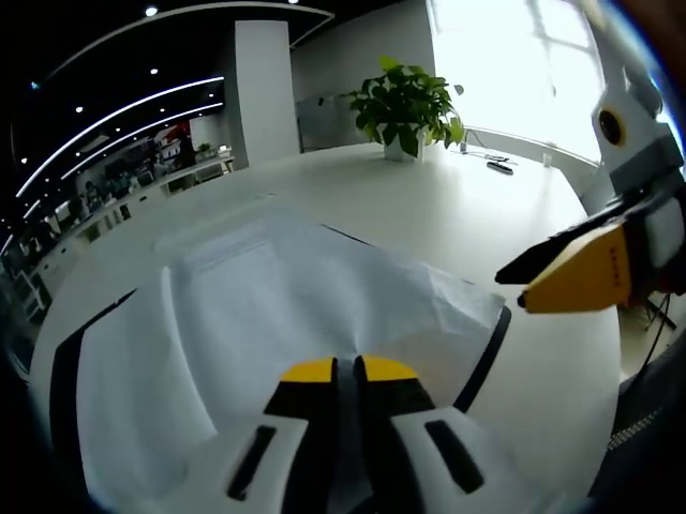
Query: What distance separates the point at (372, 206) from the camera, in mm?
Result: 340
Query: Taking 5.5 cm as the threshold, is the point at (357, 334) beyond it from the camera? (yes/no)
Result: yes
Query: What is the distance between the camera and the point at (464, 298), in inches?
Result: 5.8
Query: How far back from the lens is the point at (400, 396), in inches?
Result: 2.8
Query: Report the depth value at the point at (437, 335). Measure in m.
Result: 0.123
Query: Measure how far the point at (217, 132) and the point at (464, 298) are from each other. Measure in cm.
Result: 701.2
